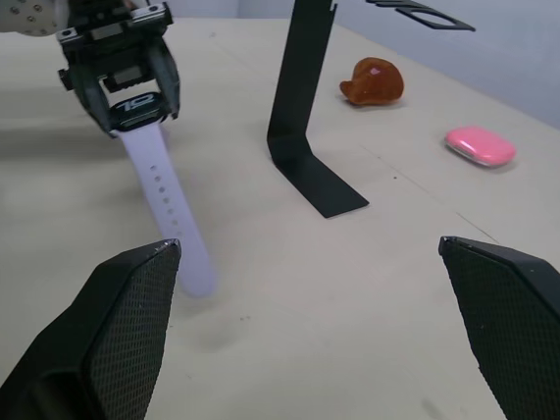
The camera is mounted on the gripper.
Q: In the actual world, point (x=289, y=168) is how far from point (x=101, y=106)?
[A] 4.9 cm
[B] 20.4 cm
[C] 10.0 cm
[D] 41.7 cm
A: [B] 20.4 cm
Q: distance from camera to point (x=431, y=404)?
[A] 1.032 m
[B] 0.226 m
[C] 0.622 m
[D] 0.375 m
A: [B] 0.226 m
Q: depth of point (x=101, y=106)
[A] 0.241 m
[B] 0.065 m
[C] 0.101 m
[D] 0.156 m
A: [A] 0.241 m
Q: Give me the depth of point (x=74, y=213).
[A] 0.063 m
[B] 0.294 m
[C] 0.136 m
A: [B] 0.294 m
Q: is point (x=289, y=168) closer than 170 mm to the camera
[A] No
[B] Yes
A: [A] No
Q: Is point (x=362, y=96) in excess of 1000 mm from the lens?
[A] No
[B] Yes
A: [A] No
